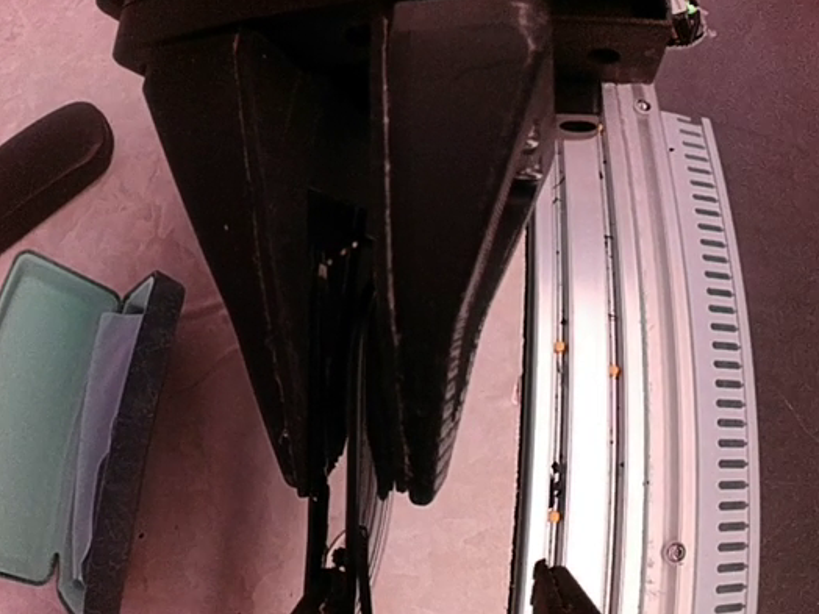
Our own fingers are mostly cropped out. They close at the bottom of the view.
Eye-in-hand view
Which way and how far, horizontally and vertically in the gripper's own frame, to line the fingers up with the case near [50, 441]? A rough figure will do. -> 20 centimeters to the left; 7 centimeters down.
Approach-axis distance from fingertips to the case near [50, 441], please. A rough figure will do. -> 12 centimeters.
